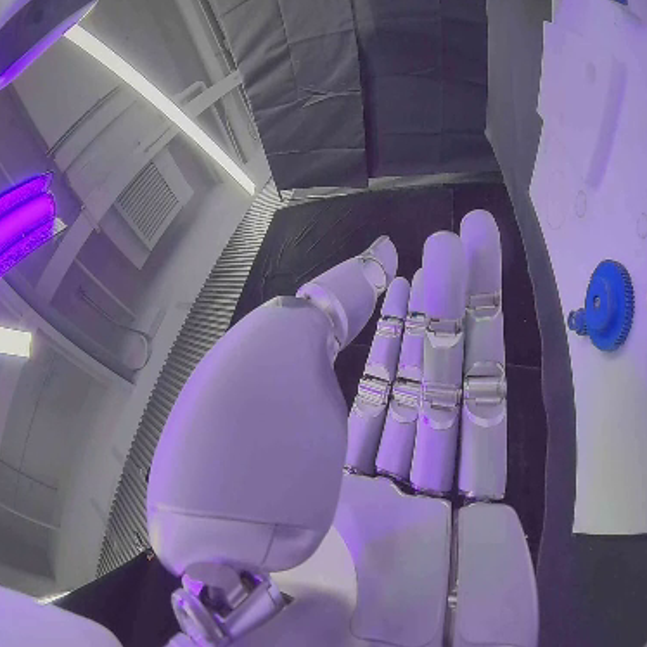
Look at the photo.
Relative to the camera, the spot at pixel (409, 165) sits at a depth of 111.0 centimeters.
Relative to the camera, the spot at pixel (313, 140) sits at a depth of 118.0 centimeters.
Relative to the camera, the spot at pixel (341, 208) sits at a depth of 124.6 centimeters.
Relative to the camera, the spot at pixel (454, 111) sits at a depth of 83.1 centimeters.
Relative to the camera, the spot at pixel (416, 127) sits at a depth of 95.7 centimeters.
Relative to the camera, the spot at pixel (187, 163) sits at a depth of 187.2 centimeters.
